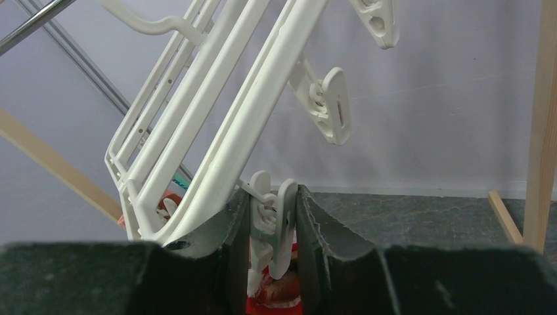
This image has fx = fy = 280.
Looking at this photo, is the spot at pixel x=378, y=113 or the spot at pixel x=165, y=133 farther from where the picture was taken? That would be the spot at pixel x=378, y=113.
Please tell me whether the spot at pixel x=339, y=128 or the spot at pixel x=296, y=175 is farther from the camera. The spot at pixel x=296, y=175 is further.
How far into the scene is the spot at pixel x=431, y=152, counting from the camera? About 54.1 centimetres.
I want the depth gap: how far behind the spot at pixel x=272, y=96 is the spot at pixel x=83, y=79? The spot at pixel x=83, y=79 sits 66.1 centimetres further back.
